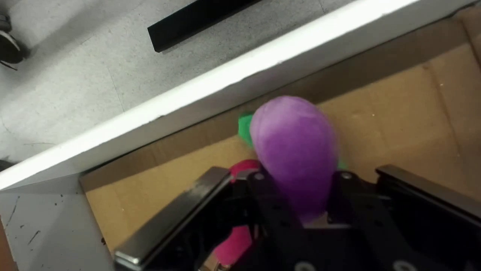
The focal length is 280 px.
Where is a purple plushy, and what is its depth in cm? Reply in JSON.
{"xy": [291, 129], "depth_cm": 13.5}
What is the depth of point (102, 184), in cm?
25.8
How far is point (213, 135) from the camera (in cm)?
22.6
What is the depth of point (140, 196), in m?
0.251
